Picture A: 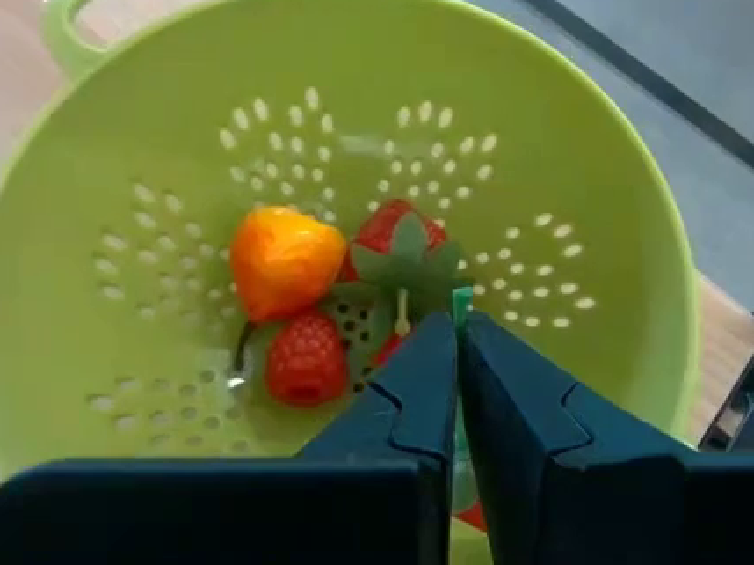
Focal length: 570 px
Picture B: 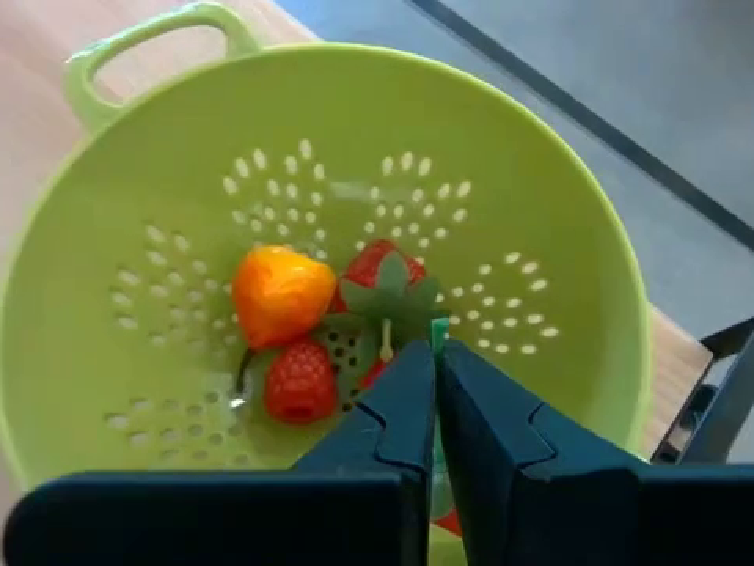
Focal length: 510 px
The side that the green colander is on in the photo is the right.
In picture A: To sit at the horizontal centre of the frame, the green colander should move left.
